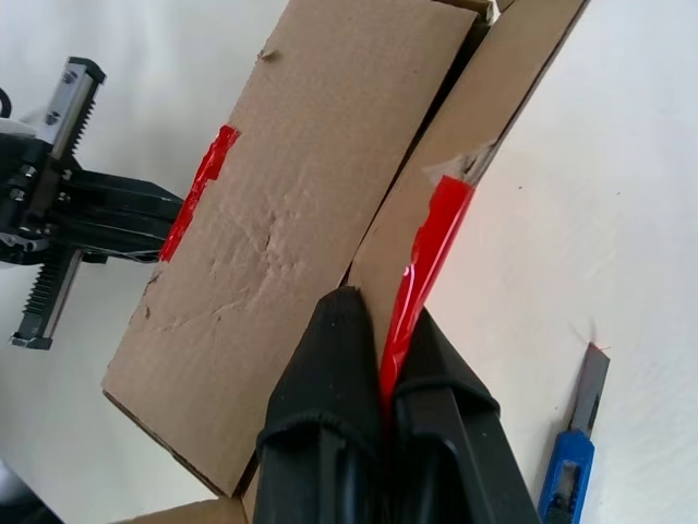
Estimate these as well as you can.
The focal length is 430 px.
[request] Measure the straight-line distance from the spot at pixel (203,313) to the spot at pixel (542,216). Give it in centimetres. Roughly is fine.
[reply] 18 cm.
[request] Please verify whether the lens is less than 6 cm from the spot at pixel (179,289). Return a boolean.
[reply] False
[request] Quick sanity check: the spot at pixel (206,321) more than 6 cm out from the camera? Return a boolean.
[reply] True
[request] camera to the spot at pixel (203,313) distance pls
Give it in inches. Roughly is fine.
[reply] 5 in.
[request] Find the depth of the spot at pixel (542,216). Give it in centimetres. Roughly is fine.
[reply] 22 cm.
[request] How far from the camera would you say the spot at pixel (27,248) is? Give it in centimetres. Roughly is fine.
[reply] 18 cm.
